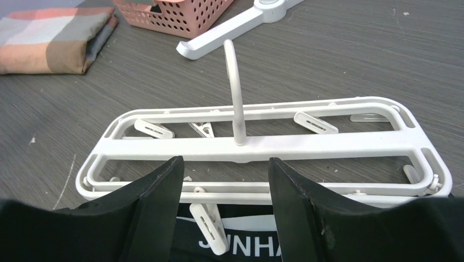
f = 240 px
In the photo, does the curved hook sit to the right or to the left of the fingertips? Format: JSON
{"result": "right"}
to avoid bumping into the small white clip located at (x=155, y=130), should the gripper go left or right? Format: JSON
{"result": "right"}
